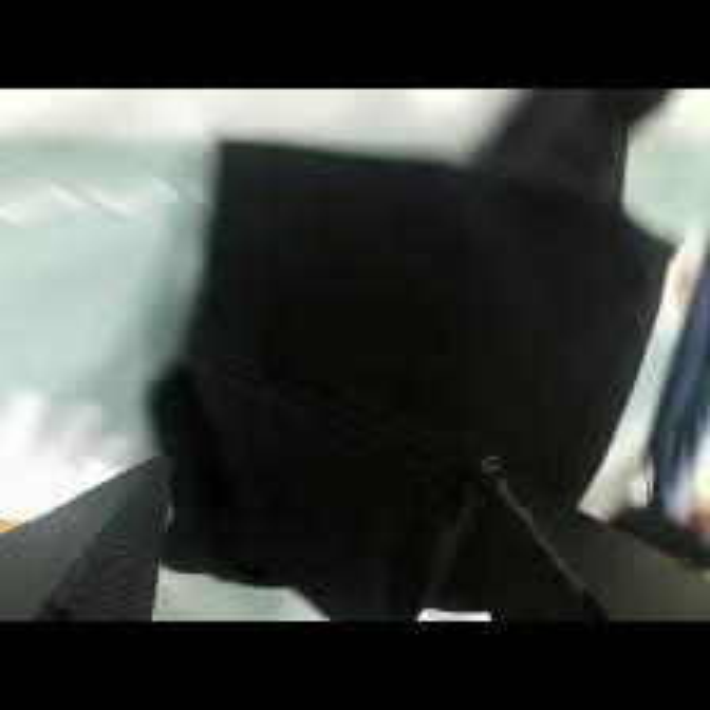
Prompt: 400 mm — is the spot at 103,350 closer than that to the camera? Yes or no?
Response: Yes.

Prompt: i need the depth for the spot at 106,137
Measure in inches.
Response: Roughly 9.0 in.

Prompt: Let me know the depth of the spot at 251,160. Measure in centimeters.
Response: Roughly 27.4 cm.

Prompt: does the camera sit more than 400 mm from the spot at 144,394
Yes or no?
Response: No.

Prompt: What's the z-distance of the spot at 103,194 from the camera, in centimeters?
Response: Roughly 23.4 cm.

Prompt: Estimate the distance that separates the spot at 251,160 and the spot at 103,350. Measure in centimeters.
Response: Roughly 8.7 cm.

